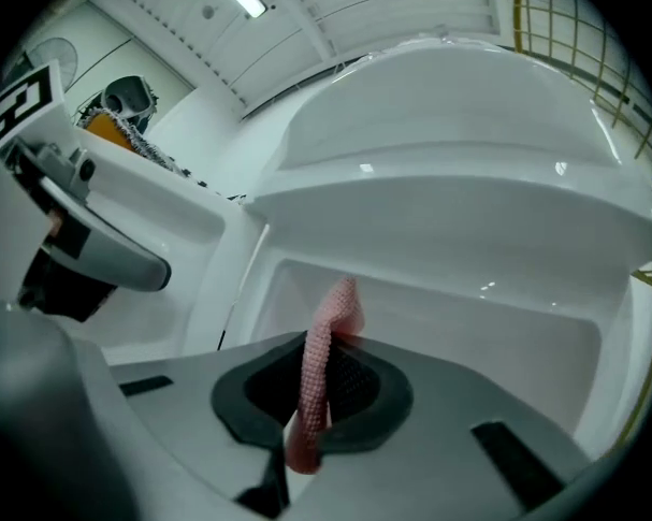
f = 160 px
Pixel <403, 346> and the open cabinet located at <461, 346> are 7.8 cm apart.
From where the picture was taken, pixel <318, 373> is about 8.1 cm away.
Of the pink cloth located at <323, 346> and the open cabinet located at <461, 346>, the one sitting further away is the open cabinet.
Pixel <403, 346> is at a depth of 20.1 cm.
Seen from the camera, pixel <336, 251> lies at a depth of 11.2 cm.
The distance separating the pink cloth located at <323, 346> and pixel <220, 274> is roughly 10.5 cm.
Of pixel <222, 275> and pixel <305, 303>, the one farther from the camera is pixel <305, 303>.
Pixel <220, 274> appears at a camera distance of 12.5 cm.
